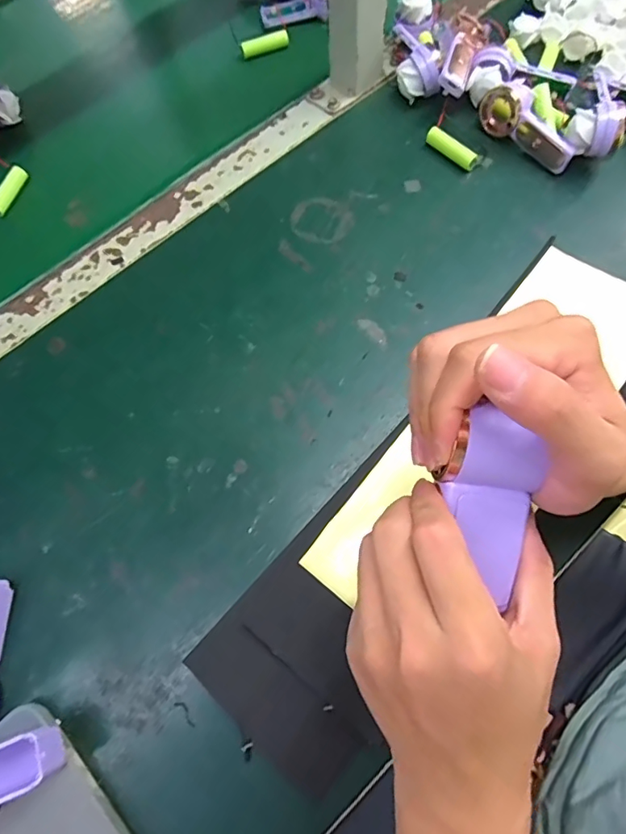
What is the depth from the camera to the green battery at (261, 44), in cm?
52.7
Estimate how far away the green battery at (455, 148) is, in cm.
44.9
